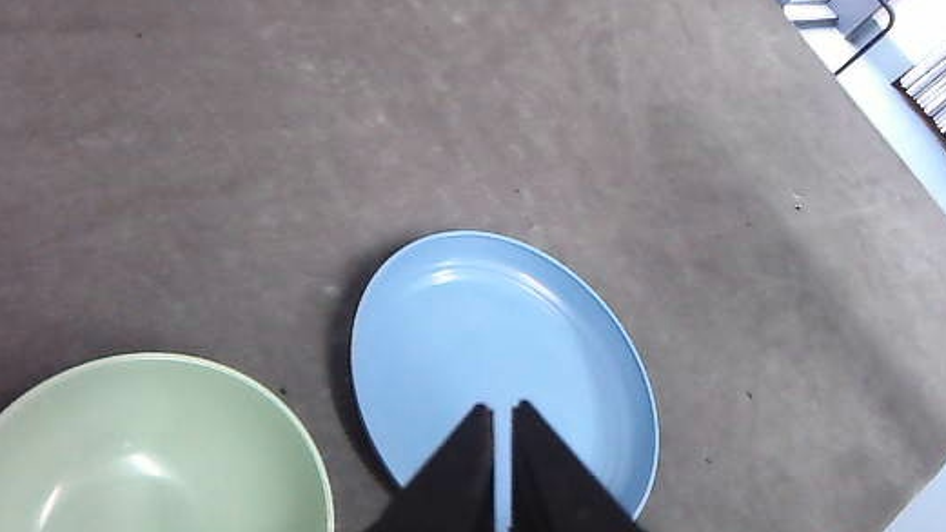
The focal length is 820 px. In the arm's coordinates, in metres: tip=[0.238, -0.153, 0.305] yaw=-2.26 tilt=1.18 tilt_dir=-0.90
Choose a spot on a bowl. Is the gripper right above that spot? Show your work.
Bowl: pixel (137, 507)
Going straight down, the gripper lands: below the image
Gap right in the image ≈ -0.038 m
Gap up in the image ≈ 0.100 m
Image right, in the arm's axes = (cos(yaw), sin(yaw)) = (cos(-2.26), sin(-2.26)) = (-0.636, -0.772)
Image up, in the arm's axes = (-sin(yaw), cos(yaw)) = (0.772, -0.636)
Move = gap right × image right + gap up × image up = -0.038 × (-0.636, -0.772) + 0.100 × (0.772, -0.636) = (0.101, -0.034) m
Target = tip + move = (0.238, -0.153) + (0.101, -0.034) = (0.339, -0.187) m
Distance to move = √(0.101² + (-0.034)²) = 0.107 m
Lined up (within 0.02 m)? 0.107 ≥ 0.02, so no
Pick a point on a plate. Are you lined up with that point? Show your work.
Plate: pixel (503, 347)
Going straight down, the gripper lands: below the image
Gap right in the image ≈ 0.136 m
Gap up in the image ≈ 0.234 m
Image right, in the arm's axes = (cos(yaw), sin(yaw)) = (cos(-2.26), sin(-2.26)) = (-0.636, -0.772)
Image up, in the arm's axes = (-sin(yaw), cos(yaw)) = (0.772, -0.636)
Move = gap right × image right + gap up × image up = 0.136 × (-0.636, -0.772) + 0.234 × (0.772, -0.636) = (0.094, -0.254) m
Target = tip + move = (0.238, -0.153) + (0.094, -0.254) = (0.332, -0.407) m
Distance to move = √(0.094² + (-0.254)²) = 0.271 m
Lined up (within 0.02 m)? 0.271 ≥ 0.02, so no
